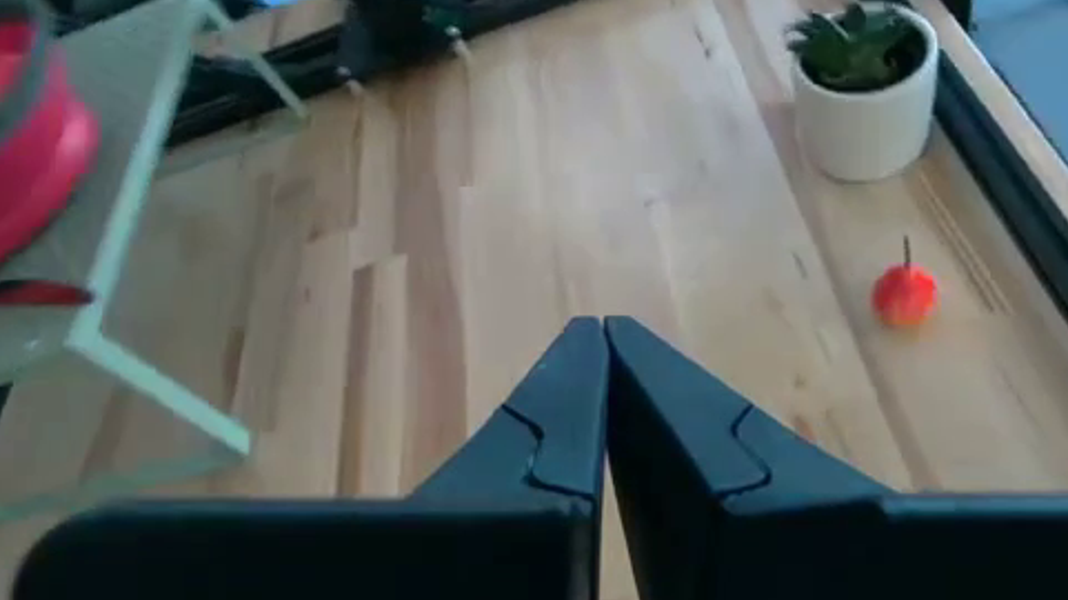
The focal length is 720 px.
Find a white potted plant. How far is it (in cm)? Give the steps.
Pixel: (867, 50)
Edges: (859, 6), (877, 178)
Span in the image = √((877 - 859)² + (178 - 6)²) = 173 px
Actual span ≈ 10.0 cm
Distance = focal length × actual span / span in the image = 720 × 10.0 / 173 = 41.6 cm
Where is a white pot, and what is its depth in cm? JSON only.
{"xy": [862, 130], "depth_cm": 39.7}
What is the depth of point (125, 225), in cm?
40.3
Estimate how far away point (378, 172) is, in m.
0.589
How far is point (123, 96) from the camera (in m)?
0.477
